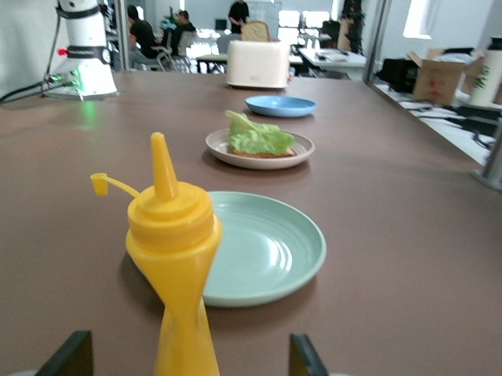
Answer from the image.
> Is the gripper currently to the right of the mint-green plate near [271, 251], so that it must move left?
nope
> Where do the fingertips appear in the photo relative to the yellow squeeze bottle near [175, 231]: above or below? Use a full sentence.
In the photo, the fingertips are below the yellow squeeze bottle near [175, 231].
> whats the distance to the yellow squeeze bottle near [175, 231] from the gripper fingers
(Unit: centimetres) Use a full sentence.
Measured at the fingertips, my distance to the yellow squeeze bottle near [175, 231] is 5.9 cm.
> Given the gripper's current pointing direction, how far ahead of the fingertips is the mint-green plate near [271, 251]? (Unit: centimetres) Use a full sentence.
Looking down the gripper's axis, the fingertips are behind the mint-green plate near [271, 251] by 20.1 cm.
